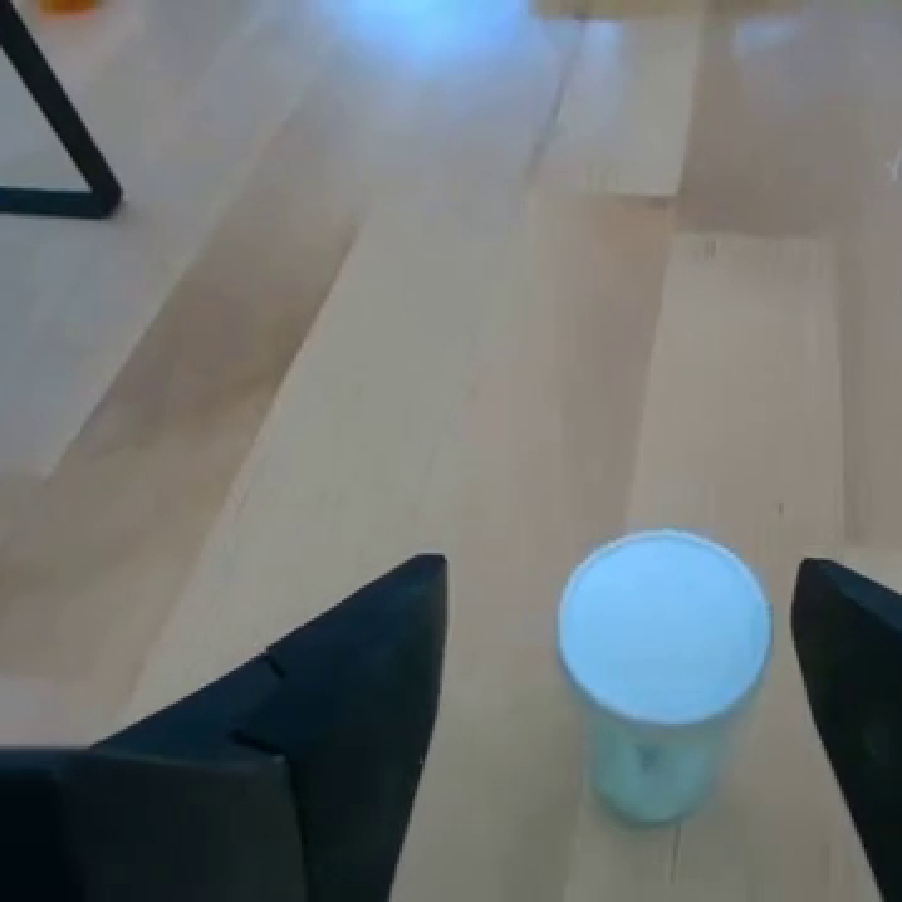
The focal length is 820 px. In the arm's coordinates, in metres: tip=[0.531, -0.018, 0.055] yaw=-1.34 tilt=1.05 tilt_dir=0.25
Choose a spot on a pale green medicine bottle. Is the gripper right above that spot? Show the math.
Pale green medicine bottle: pixel (667, 667)
Spot straight below the gripper: (625, 601)
Error right in the image ≈ 0.004 m
Error up in the image ≈ -0.012 m
Image right, in the arm's axes = (cos(yaw), sin(yaw)) = (cos(-1.34), sin(-1.34)) = (0.229, -0.973)
Image up, in the arm's axes = (-sin(yaw), cos(yaw)) = (0.973, 0.229)
Move = error right × image right + error up × image up = 0.004 × (0.229, -0.973) + (-0.012) × (0.973, 0.229) = (-0.011, -0.007) m
Target = tip + move = (0.531, -0.018) + (-0.011, -0.007) = (0.520, -0.025) m
Distance to move = √((-0.011)² + (-0.007)²) = 0.013 m
Lined up (within 0.02 m)? 0.013 < 0.02, so yes
